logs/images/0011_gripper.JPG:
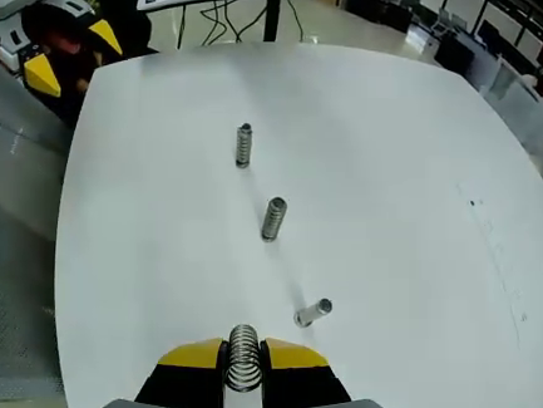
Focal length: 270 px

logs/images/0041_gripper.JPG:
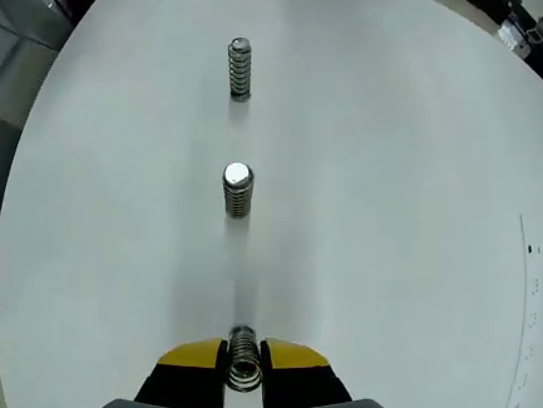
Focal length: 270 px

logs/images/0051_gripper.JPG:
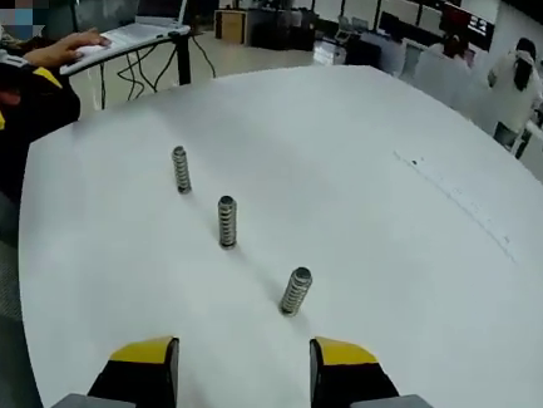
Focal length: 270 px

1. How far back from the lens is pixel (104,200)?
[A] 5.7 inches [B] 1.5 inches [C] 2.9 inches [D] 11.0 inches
[D]
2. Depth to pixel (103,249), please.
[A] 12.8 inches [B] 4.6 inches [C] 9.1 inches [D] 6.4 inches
[C]
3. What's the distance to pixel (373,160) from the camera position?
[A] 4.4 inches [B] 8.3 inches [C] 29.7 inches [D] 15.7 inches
[D]
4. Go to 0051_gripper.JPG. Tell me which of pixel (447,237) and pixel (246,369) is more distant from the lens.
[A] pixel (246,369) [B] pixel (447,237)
[B]
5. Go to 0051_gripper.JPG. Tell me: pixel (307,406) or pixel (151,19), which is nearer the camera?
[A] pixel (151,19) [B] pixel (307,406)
[B]
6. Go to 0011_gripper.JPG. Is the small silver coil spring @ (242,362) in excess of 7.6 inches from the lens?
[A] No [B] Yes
[A]
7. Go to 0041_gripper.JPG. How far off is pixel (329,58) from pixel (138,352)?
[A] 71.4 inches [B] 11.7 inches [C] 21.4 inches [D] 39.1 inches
[B]
